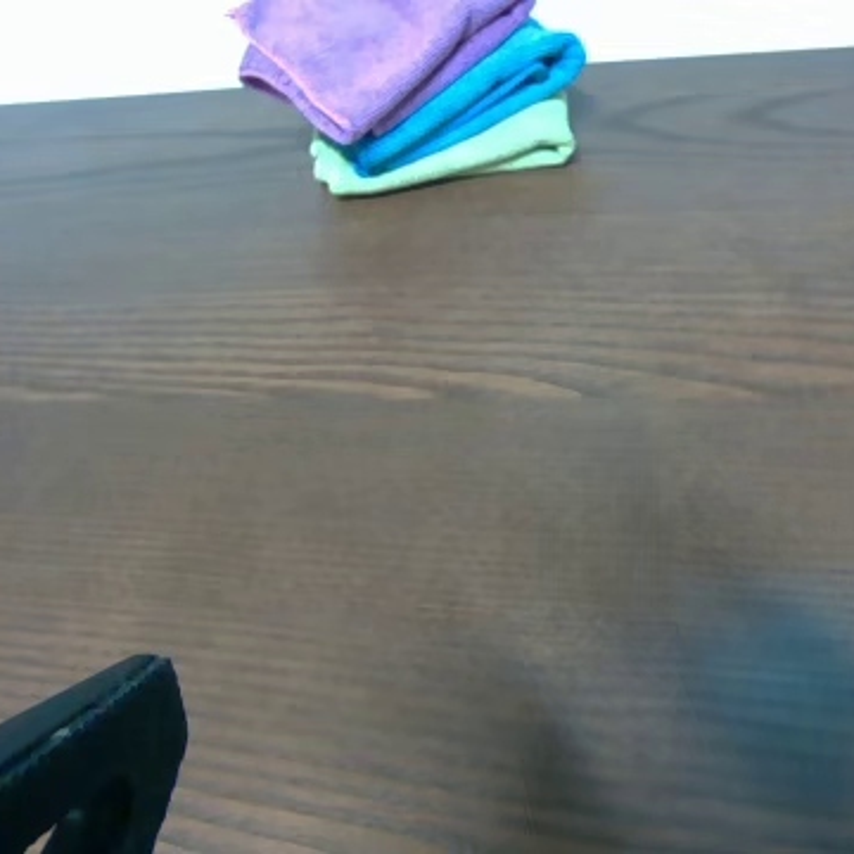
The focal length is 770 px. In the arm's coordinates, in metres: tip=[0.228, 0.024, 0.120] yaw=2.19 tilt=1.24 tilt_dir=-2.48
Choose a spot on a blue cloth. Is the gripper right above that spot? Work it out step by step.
Blue cloth: pixel (537, 60)
Where the gripper would land: below the image
Error right in the image ≈ -0.005 m
Error up in the image ≈ 0.419 m
Image right, in the arm's axes = (cos(yaw), sin(yaw)) = (cos(2.19), sin(2.19)) = (-0.580, 0.814)
Image up, in the arm's axes = (-sin(yaw), cos(yaw)) = (-0.814, -0.580)
Move = error right × image right + error up × image up = -0.005 × (-0.580, 0.814) + 0.419 × (-0.814, -0.580) = (-0.338, -0.247) m
Target = tip + move = (0.228, 0.024) + (-0.338, -0.247) = (-0.110, -0.223) m
Length of the move = √((-0.338)² + (-0.247)²) = 0.419 m
Lined up (within 0.02 m)? 0.419 ≥ 0.02, so no
